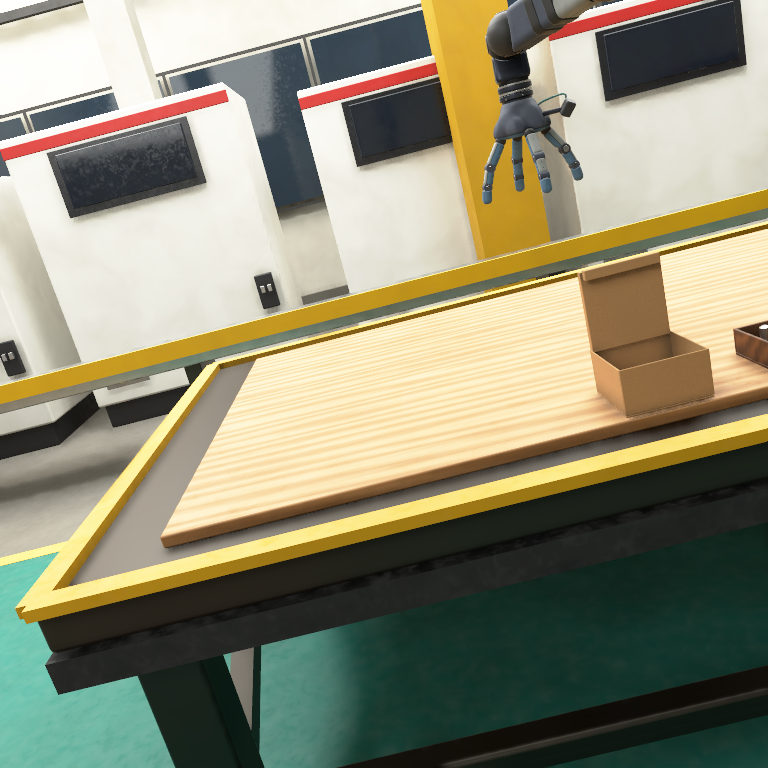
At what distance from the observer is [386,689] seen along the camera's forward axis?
6.410 ft

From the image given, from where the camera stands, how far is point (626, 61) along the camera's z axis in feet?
15.989

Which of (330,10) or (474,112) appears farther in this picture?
(330,10)

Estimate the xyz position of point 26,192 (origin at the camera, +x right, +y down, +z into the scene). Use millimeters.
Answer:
(-2478, -1328, 4976)

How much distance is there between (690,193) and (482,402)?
4.373 metres

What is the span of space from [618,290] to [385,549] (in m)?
0.658

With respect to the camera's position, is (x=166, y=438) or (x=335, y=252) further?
(x=335, y=252)

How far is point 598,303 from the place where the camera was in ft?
4.484

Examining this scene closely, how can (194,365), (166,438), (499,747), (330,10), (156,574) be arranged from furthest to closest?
(330,10)
(194,365)
(166,438)
(499,747)
(156,574)

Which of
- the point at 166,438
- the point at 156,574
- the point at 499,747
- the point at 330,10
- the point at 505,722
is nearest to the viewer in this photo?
the point at 156,574

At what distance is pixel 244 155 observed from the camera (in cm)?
497.8

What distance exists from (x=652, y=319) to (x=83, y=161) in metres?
4.579

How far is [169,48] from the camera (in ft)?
23.981

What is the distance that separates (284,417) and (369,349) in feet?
1.811

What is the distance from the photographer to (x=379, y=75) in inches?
198.85

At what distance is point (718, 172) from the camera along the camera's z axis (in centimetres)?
513.4

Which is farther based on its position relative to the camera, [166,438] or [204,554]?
[166,438]

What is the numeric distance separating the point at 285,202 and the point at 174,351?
13.277 ft

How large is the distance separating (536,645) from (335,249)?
6.421 meters

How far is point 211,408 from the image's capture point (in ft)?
7.105

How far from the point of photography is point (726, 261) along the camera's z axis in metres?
2.206

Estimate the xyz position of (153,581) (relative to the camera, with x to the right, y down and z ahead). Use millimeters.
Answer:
(-367, 314, 1142)

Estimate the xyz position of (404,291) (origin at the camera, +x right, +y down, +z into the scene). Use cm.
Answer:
(11.4, -51.6, 400.7)
